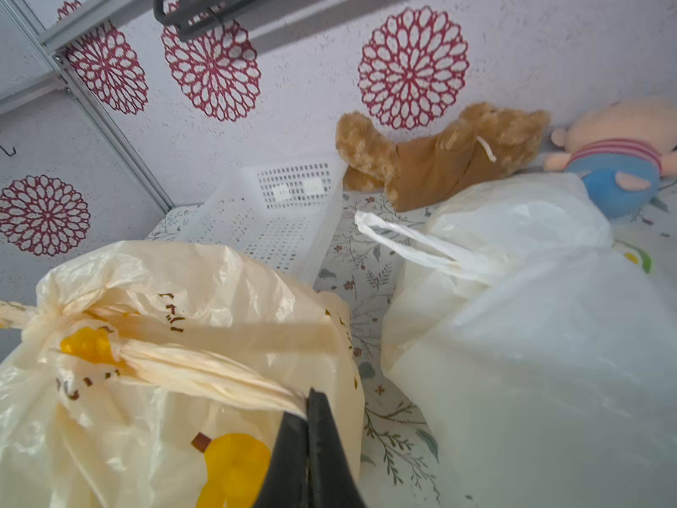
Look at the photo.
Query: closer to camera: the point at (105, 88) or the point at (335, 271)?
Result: point at (335, 271)
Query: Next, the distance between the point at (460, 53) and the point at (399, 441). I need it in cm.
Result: 49.7
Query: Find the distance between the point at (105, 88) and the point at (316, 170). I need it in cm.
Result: 57.0
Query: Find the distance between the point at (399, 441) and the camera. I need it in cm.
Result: 28.7
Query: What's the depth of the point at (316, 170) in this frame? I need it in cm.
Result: 52.0
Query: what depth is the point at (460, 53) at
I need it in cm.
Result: 44.7
